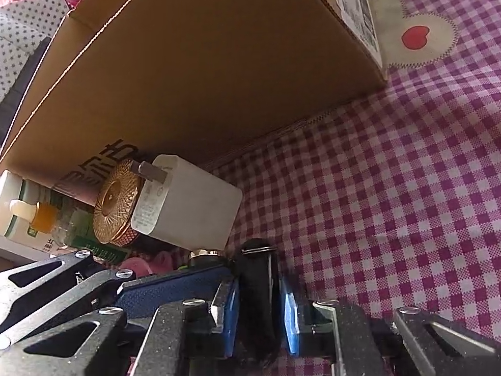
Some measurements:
Looking at the white charger, how wide is it?
5.2 cm
How far away does the white charger sit from the point where this was shot?
18.9 cm
Measure the straight-line distance from the white charger at <191, 211> to the cardboard box at <211, 36>.
8.6 cm
